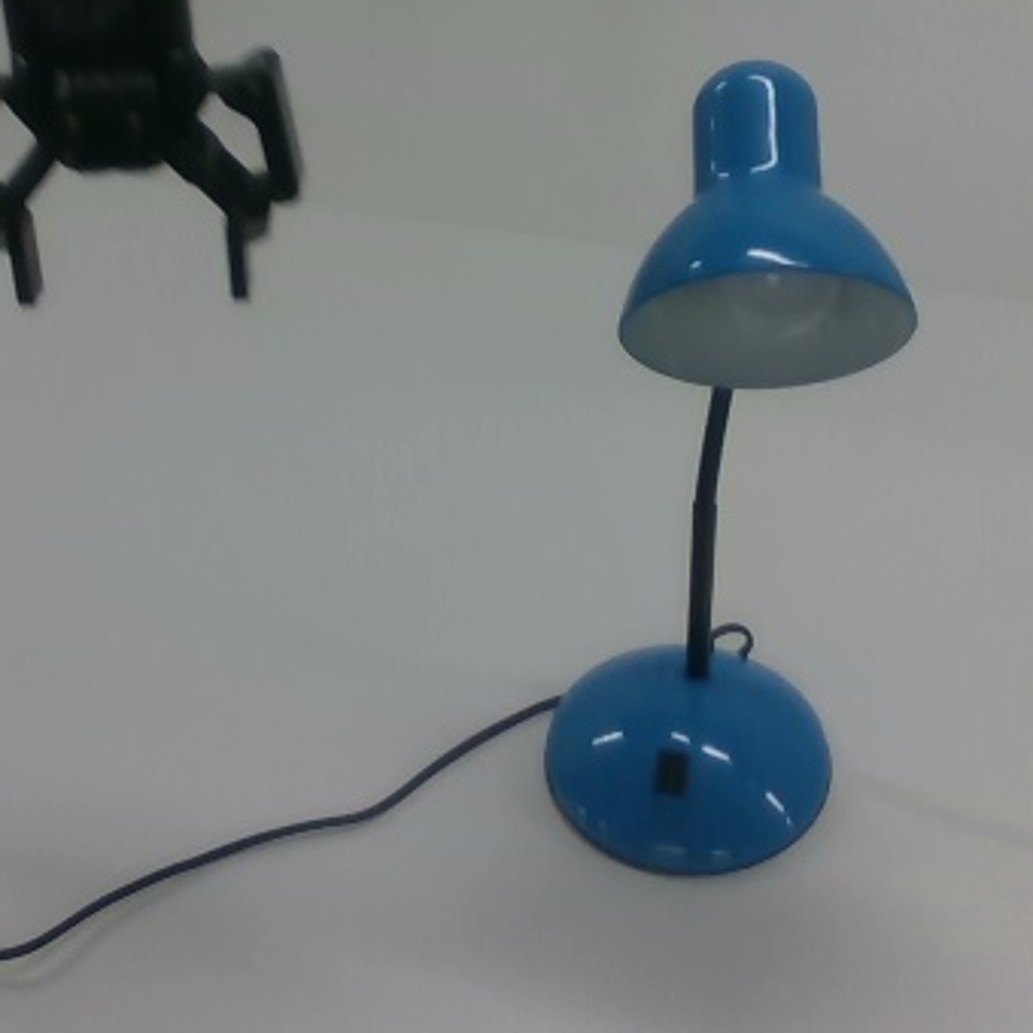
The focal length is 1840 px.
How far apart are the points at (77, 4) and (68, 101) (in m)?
0.056
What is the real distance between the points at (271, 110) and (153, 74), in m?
0.050
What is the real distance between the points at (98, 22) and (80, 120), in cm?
5.1
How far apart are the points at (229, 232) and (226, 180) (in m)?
0.024
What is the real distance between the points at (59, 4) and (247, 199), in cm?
11.4
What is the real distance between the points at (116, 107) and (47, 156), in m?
0.035
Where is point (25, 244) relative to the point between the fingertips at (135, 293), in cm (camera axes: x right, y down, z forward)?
-4.5, -2.1, -1.2
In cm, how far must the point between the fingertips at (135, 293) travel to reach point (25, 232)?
5.3
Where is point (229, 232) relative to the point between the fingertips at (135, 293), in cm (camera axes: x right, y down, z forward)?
4.2, -2.5, -2.8
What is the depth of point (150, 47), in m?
0.718
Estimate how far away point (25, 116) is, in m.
0.753
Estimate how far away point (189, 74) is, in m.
0.740
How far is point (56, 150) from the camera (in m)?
0.752
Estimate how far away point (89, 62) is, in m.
0.712
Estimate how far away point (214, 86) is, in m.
0.747
